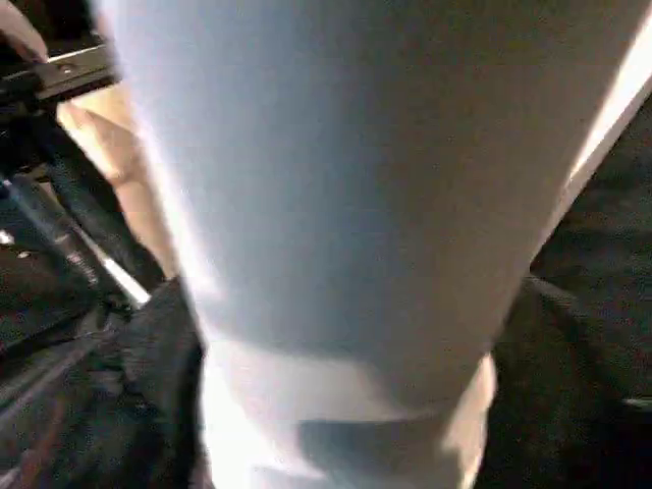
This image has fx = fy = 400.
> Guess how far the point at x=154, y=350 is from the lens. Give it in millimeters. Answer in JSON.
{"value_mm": 69}
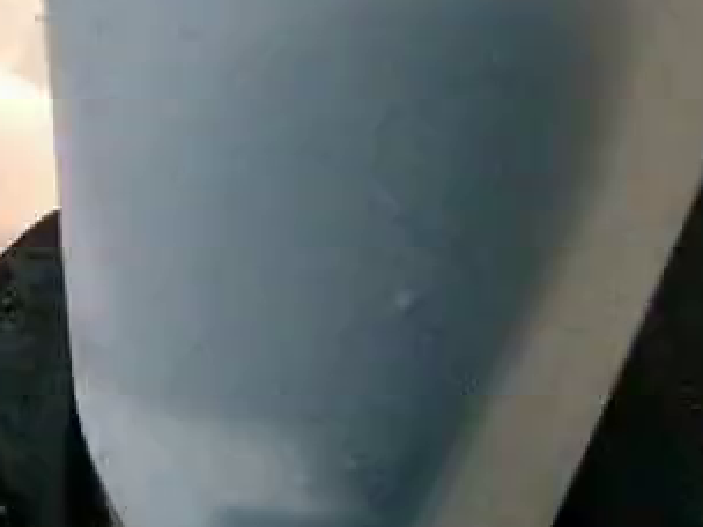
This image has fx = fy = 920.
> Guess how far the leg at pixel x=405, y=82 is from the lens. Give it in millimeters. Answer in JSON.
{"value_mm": 49}
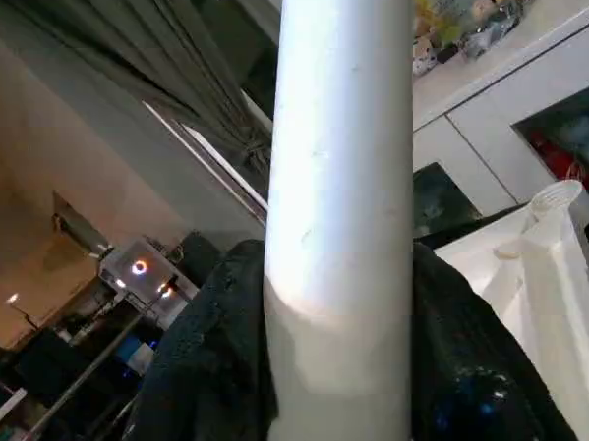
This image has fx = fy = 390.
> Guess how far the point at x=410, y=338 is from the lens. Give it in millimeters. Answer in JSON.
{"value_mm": 83}
